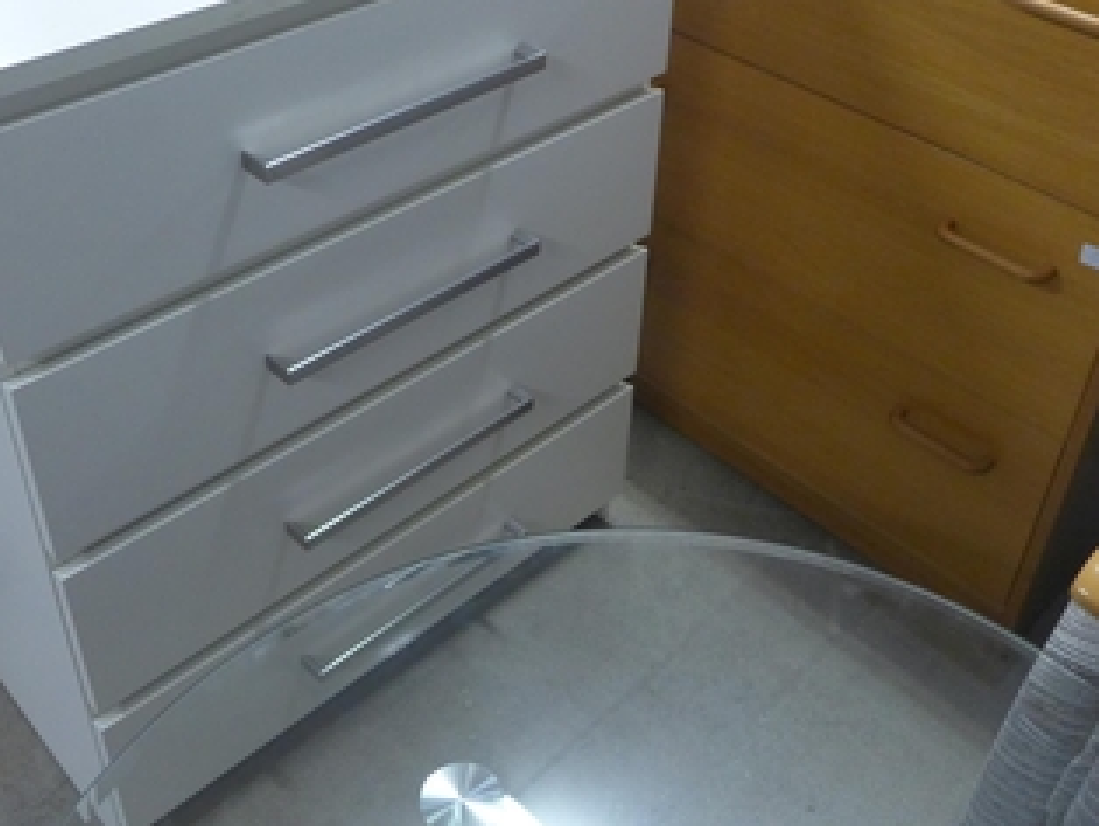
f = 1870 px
camera range to the round glass table:
150 cm
